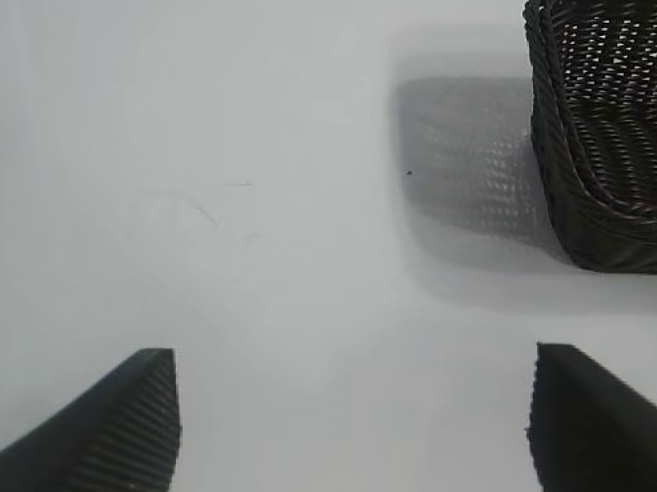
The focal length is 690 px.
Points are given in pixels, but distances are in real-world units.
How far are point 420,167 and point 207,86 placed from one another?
0.173m

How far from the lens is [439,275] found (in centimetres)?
42.0

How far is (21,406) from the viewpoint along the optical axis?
36.4 cm

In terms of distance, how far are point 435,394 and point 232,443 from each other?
11.0cm

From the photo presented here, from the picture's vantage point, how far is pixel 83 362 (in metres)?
0.379

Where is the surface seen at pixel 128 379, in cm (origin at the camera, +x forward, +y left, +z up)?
(10.3, 2.9, -2.0)

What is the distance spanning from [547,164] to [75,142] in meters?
0.315

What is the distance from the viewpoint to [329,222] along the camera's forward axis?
443 mm

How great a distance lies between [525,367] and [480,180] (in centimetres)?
14.1

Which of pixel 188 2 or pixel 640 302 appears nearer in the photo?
pixel 640 302

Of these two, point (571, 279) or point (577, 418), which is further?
point (571, 279)

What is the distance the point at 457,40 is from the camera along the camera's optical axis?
562mm

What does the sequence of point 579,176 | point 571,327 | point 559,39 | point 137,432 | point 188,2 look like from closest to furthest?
point 137,432
point 579,176
point 571,327
point 559,39
point 188,2

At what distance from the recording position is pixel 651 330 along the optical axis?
1.313ft

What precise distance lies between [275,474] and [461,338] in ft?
0.422

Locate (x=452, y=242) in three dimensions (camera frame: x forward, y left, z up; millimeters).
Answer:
(436, -79, 3)

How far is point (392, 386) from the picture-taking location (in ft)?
1.231

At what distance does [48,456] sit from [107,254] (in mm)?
355

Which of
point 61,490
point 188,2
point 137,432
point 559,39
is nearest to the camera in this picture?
point 61,490

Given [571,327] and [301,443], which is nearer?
[301,443]

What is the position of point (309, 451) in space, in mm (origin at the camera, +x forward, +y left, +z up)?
(353, 9, -104)

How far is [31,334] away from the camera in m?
0.389

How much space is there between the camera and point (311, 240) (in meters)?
0.433
